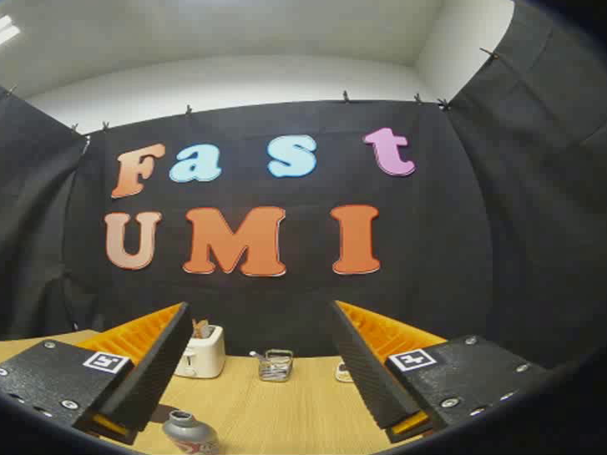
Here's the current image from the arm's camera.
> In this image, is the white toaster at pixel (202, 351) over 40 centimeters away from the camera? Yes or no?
Yes.
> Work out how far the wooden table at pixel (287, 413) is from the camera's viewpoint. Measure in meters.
About 0.51 meters.
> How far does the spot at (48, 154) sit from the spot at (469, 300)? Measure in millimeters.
About 2124 millimeters.
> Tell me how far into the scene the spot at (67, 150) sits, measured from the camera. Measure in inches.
About 39 inches.
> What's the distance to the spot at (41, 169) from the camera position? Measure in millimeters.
About 819 millimeters.
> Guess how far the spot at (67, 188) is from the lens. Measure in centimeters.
About 98 centimeters.
